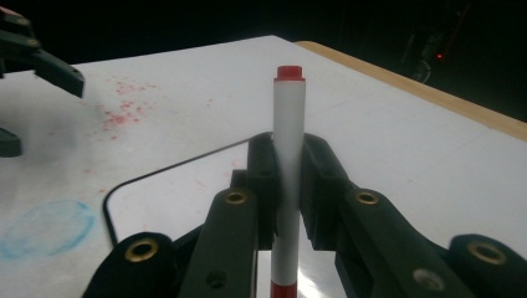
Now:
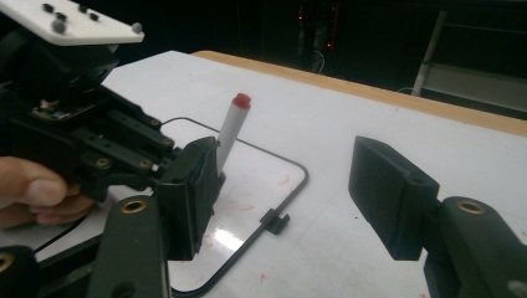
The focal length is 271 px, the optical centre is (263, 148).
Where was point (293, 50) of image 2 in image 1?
[397, 55]
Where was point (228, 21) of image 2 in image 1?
[330, 12]
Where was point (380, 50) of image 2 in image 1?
[513, 73]
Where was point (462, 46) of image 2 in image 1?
out of view
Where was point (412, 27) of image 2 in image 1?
out of view
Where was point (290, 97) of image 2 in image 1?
[438, 132]
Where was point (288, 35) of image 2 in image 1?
[396, 37]
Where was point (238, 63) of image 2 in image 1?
[350, 65]
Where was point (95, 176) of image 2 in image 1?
moved
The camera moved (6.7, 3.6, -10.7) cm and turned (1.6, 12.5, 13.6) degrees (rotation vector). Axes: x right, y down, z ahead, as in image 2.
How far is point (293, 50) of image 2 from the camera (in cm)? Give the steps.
In image 1: (397, 55)
Lens distortion: small
With the camera's turn undone = (397, 55) rotated by (-1.6, -12.5, -13.6) degrees = (307, 49)
Parallax in x = 307 - 293 = 14 px
Pixels from centre = 307 - 263 = 44 px
Depth = (focal length · move right - pixels from centre · move ahead) / parallax = (271 · 6.7 - 44 · (-10.7)) / 14 = (1815.7 - (-470.8)) / 14 = 2286.5 / 14 = 163.3 cm
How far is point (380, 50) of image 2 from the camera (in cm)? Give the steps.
In image 1: (513, 73)
Lens distortion: small
With the camera's turn undone = (513, 73) rotated by (-1.6, -12.5, -13.6) degrees = (401, 49)
Parallax in x = 401 - 380 = 21 px
Pixels from centre = 401 - 263 = 138 px
Depth = (focal length · move right - pixels from centre · move ahead) / parallax = (271 · 6.7 - 138 · (-10.7)) / 21 = (1815.7 - (-1476.6)) / 21 = 3292.3 / 21 = 156.8 cm
